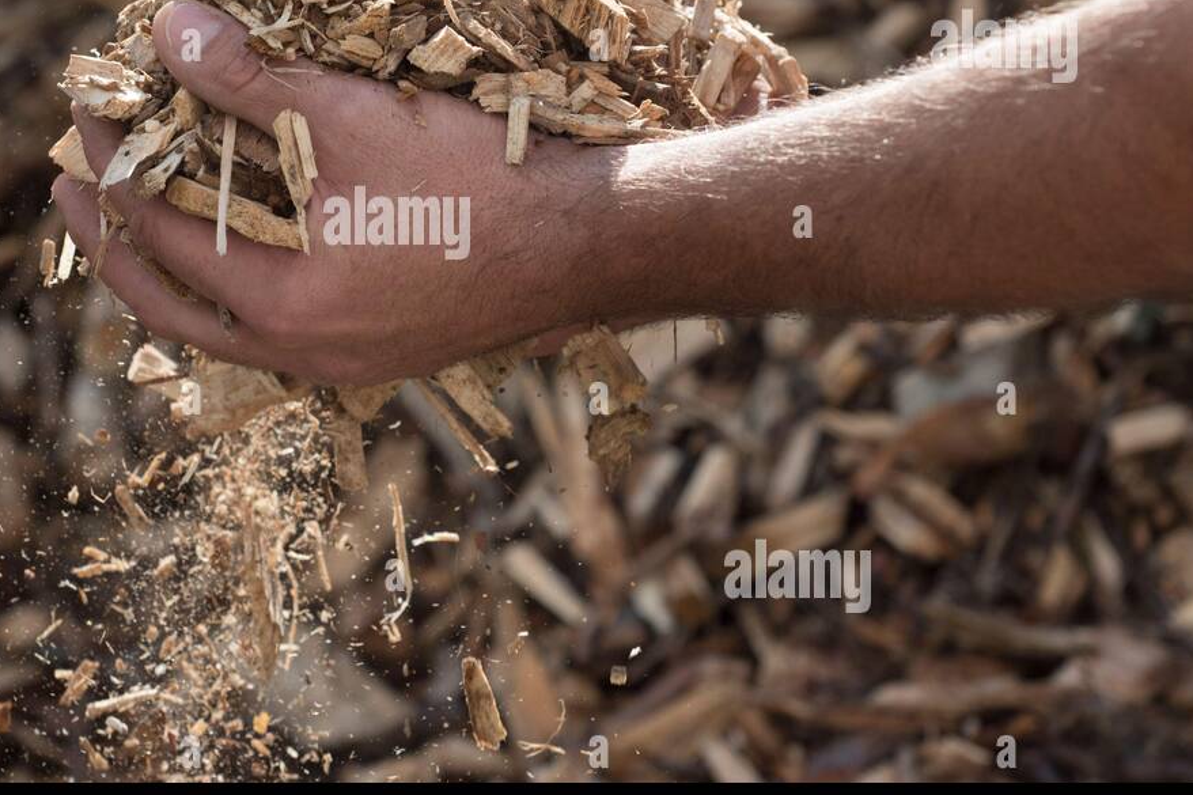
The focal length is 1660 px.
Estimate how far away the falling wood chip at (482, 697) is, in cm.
218.9
